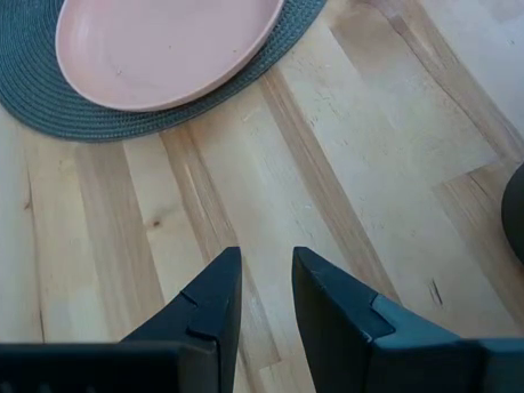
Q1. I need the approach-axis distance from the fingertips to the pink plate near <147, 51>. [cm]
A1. 21.8 cm

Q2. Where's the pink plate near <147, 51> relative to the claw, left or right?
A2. left

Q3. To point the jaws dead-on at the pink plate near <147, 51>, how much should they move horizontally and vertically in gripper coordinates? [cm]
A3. 8.4 cm left, 6.7 cm up

